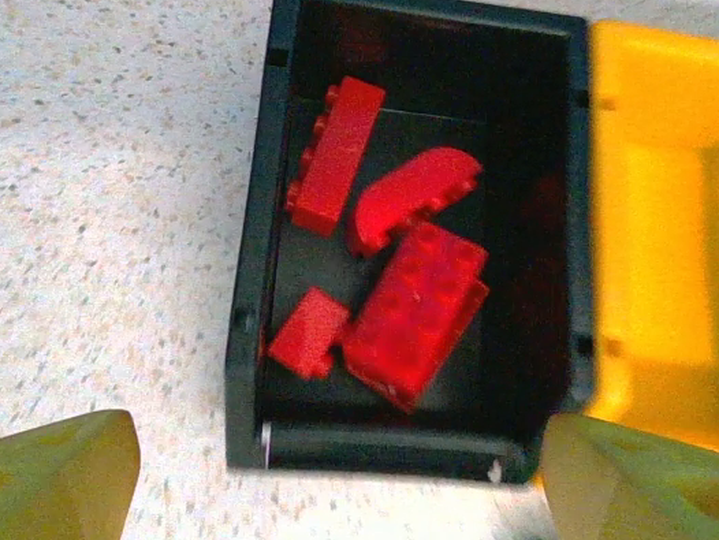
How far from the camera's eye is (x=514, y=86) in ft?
0.767

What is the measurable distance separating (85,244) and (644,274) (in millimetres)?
270

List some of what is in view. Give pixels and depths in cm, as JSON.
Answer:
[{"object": "black bin", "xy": [252, 263], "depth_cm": 16.7}]

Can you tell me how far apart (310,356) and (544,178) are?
113 millimetres

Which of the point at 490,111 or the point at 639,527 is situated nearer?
the point at 639,527

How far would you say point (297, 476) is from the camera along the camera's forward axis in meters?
0.236

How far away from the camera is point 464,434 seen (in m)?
0.207

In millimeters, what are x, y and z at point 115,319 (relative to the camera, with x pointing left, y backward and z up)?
(108, -231, -22)

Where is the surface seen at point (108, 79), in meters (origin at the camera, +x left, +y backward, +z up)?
(0.121, -0.246, 0.092)

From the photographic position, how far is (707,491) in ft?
0.239

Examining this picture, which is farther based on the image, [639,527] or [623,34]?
[623,34]

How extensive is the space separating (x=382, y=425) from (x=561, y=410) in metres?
0.064

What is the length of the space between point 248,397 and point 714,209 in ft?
0.830

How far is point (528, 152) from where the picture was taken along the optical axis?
222 mm

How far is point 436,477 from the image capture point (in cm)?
21.1

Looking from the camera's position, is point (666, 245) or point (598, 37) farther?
point (666, 245)

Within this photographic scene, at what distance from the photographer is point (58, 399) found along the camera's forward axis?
0.223m

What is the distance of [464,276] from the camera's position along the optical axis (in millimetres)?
213
